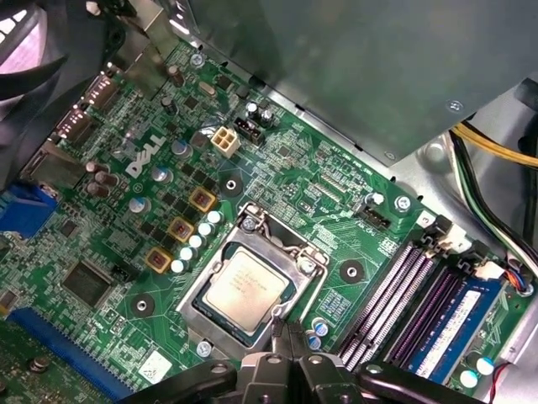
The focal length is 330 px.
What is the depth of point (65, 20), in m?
0.110
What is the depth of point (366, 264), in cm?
16.8
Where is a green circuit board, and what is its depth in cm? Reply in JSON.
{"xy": [301, 177], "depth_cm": 17.4}
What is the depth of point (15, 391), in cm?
12.2
